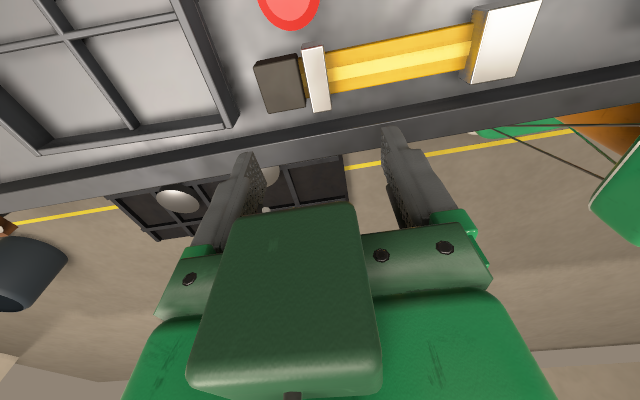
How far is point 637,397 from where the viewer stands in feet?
14.80

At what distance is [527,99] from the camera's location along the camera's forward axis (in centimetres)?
22.2

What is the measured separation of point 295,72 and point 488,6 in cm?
16.3

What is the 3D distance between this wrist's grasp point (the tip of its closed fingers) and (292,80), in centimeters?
10.2

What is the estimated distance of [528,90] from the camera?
0.23 meters

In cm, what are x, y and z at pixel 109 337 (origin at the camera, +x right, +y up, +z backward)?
(-288.5, -188.4, -320.1)

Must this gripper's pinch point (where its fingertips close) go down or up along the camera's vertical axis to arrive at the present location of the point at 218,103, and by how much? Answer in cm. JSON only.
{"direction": "up", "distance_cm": 6.0}

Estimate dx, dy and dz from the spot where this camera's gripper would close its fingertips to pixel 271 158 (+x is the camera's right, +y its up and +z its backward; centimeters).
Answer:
(-5.3, 1.8, -10.5)

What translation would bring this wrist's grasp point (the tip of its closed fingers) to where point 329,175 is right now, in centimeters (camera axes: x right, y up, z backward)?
(5.4, 10.9, -114.8)

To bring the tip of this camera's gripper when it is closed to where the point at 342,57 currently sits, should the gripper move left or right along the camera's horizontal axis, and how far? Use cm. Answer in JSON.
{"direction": "right", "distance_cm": 2.1}

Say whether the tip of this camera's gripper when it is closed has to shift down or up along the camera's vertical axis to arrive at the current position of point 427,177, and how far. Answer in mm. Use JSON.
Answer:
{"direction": "down", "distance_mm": 18}

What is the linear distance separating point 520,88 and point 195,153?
34.6cm

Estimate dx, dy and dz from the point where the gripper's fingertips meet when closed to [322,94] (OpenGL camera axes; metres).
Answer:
(0.003, 0.070, -0.063)

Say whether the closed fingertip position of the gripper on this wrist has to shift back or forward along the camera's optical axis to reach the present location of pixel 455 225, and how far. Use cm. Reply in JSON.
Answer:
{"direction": "back", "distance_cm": 8.5}

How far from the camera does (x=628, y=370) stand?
15.716ft

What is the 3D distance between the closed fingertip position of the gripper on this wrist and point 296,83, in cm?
10.1

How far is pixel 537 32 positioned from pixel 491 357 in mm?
294

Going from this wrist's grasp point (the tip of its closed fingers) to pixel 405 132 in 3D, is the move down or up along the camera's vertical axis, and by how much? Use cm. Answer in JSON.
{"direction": "up", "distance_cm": 4.2}

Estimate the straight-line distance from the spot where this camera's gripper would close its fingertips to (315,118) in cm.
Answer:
12.3

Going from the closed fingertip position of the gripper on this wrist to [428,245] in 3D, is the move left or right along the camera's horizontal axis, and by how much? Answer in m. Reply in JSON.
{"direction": "right", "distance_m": 0.032}
